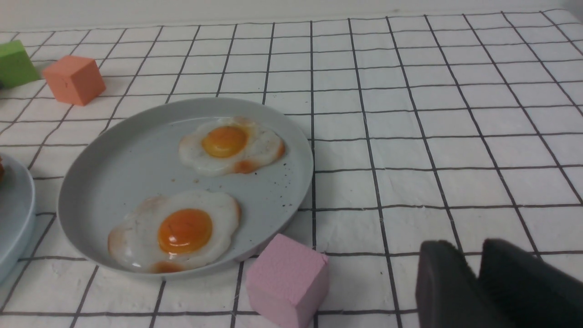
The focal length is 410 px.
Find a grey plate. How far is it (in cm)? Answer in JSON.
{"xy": [122, 160], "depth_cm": 35.0}
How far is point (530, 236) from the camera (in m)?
0.273
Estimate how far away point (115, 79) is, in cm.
45.5
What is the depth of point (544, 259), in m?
0.260
